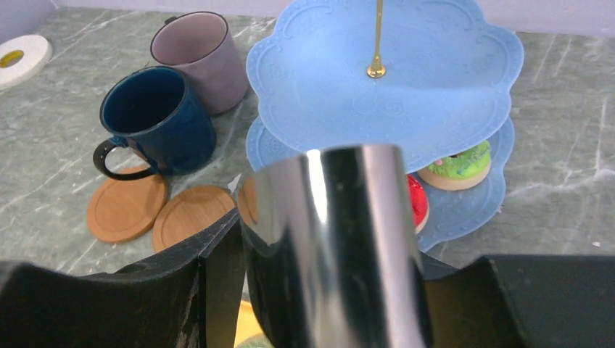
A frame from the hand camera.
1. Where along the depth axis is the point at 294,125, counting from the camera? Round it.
I'd say 0.22m.
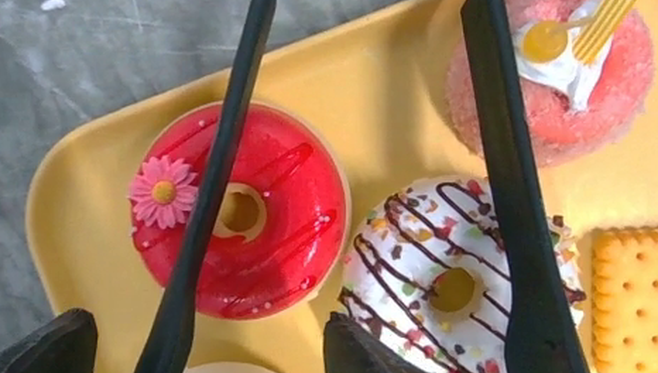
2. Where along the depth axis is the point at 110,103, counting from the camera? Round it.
I'd say 0.20m.
